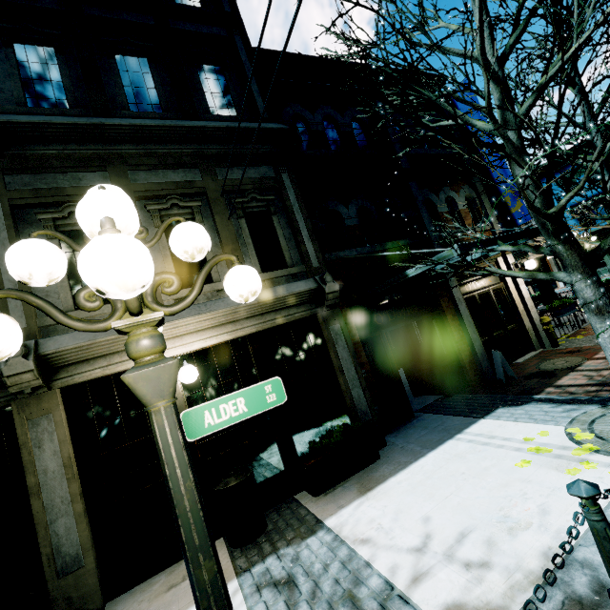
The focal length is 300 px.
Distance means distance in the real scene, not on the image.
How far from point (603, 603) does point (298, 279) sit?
5.66 m

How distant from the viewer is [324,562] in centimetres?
356

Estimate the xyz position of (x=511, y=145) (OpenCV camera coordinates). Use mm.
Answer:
(2989, -2313, 4418)

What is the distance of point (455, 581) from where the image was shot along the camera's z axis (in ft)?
9.12

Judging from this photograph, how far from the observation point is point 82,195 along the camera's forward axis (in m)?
5.20

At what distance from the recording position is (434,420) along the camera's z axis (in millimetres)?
6711

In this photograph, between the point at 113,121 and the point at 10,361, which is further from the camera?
the point at 113,121

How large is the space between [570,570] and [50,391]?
6.21 m

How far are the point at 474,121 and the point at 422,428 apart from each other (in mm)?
5759

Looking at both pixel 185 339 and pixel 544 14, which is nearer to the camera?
pixel 185 339

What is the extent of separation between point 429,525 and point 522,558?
100cm

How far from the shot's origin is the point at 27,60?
18.2 ft

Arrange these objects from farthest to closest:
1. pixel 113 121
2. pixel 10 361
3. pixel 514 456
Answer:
pixel 113 121
pixel 514 456
pixel 10 361

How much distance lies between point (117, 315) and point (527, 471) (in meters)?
5.02

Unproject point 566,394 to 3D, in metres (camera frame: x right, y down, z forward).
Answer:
(5.07, 1.73, 5.91)

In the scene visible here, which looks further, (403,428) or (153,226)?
(403,428)

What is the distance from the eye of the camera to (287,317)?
19.7 feet

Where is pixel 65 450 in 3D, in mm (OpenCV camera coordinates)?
(-3362, 2038, 4277)

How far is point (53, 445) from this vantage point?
14.1ft

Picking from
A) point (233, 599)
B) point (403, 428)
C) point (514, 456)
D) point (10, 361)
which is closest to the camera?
point (233, 599)

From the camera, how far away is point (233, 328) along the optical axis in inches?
219

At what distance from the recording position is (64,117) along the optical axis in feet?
17.2

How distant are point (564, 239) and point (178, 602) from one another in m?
6.80
